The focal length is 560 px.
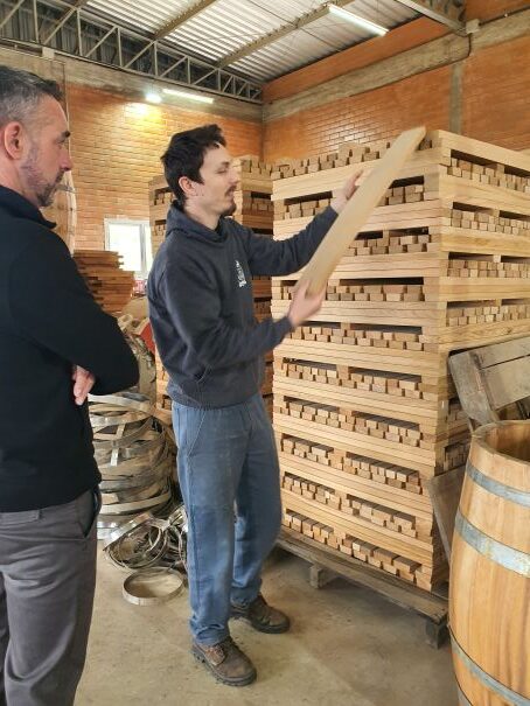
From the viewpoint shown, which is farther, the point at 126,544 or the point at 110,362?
the point at 126,544

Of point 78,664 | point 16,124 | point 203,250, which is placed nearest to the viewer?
point 16,124

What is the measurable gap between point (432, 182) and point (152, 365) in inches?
190

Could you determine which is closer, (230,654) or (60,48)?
(230,654)

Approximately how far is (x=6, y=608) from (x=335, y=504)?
209cm

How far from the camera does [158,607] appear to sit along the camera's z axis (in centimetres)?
347

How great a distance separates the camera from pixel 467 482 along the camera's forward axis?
6.46ft

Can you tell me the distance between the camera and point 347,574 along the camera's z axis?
333 centimetres

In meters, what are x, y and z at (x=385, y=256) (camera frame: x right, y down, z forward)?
(0.68, -0.54, 3.12)

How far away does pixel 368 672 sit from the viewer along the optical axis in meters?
2.83

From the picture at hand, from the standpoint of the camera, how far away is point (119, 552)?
421cm

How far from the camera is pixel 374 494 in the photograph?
334 cm

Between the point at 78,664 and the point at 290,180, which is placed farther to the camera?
the point at 290,180

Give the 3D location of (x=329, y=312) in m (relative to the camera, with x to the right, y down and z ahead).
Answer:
(0.40, -0.25, 3.44)

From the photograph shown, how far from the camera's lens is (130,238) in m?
13.8

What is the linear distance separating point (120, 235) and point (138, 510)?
10.3 metres

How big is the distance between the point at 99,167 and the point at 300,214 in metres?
10.9

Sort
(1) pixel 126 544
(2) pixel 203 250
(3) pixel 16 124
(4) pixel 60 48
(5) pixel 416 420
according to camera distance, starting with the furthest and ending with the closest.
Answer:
(4) pixel 60 48, (1) pixel 126 544, (5) pixel 416 420, (2) pixel 203 250, (3) pixel 16 124

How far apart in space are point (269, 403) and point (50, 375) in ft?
9.80

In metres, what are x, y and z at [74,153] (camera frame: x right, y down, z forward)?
(-4.33, -4.53, 12.70)

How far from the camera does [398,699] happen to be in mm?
2658

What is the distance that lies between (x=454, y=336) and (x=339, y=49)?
1280 cm

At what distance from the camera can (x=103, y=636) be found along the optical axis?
10.5 feet
